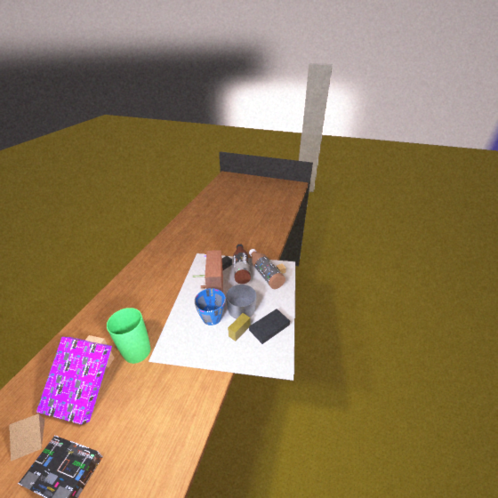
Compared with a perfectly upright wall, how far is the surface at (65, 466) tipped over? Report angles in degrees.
75
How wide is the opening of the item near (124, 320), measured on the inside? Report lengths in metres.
0.088
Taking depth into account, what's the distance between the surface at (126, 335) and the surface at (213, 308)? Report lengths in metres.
0.310
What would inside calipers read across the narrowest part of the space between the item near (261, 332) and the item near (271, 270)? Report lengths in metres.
0.103
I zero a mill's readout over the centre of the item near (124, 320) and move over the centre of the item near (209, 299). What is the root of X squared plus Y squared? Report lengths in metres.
0.250
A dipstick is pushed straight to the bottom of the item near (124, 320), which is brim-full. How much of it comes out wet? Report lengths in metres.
0.145
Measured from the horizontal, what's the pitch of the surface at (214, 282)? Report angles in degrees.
90
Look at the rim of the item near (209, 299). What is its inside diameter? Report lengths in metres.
0.094
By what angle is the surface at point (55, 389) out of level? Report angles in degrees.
36
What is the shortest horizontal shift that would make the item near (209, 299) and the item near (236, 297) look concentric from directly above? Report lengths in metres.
0.106
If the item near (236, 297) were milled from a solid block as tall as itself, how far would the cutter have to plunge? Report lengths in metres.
0.064
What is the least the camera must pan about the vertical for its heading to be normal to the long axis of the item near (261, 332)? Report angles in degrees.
38
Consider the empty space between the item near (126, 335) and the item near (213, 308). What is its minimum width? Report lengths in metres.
0.155
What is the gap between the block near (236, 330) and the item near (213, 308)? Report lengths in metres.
0.049
